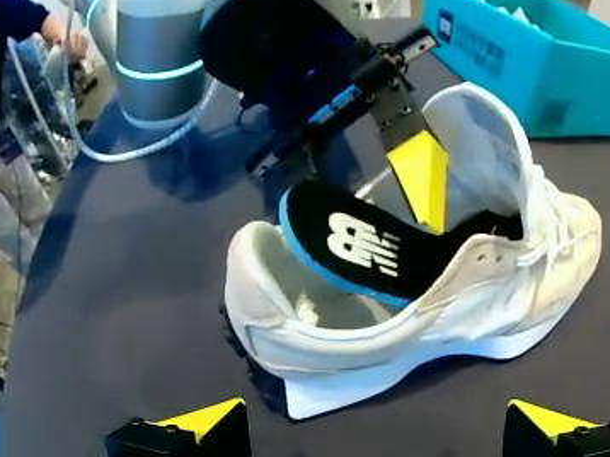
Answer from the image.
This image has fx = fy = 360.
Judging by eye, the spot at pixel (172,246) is thirty-three centimetres from the camera.
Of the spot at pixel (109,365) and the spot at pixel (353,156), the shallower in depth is the spot at pixel (109,365).
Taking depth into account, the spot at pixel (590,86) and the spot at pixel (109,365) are fifty-nine centimetres apart.
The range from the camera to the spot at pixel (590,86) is thirty-two centimetres.
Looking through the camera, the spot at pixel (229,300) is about seventeen centimetres away.
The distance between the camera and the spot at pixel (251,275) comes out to fifteen centimetres.
